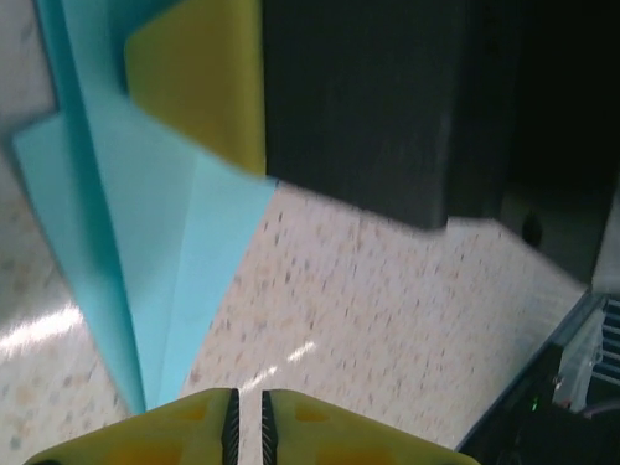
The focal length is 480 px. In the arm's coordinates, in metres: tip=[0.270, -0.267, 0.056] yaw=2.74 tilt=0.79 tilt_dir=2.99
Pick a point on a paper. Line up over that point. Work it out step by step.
Paper: pixel (149, 221)
Going straight down, the gripper lands at: (125, 327)
Gap right in the picture ≈ 0.009 m
Gap up in the picture ≈ 0.028 m
Picture right, in the arm's axes = (cos(yaw), sin(yaw)) = (cos(2.74), sin(2.74)) = (-0.920, 0.391)
Picture up, in the arm's axes = (-sin(yaw), cos(yaw)) = (-0.391, -0.920)
Move = gap right * picture right + gap up * picture up = 0.009 * (-0.920, 0.391) + 0.028 * (-0.391, -0.920) = (-0.019, -0.022) m
New position = tip + move = (0.270, -0.267) + (-0.019, -0.022) = (0.251, -0.289) m
Length of the move = sqrt((-0.019)^2 + (-0.022)^2) = 0.029 m
Lined up already (within 0.02 m)? 0.029 >= 0.02, so no
